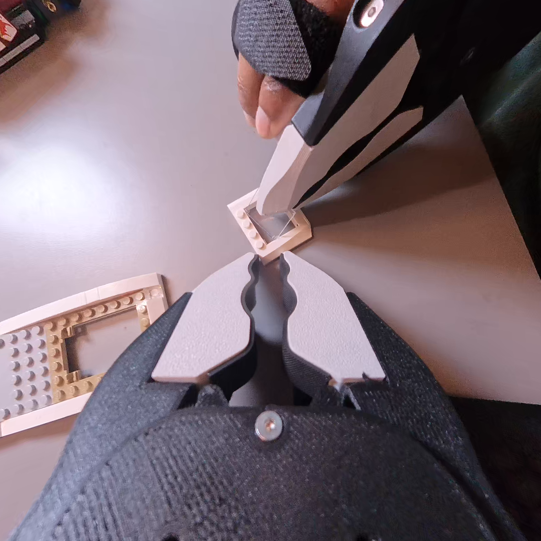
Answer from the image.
Guess how far pixel (19, 238) is from the lens. Report lengths in centimeters. Number only.
=> 15.6
What is the depth value of the grey table located at (117, 146)? Report lengths in centimeters. Number only.
=> 16.8
Give an estimate of the distance between the grey table located at (117, 146) and pixel (19, 238). Report lengths in centimeters. Number only.
=> 9.3
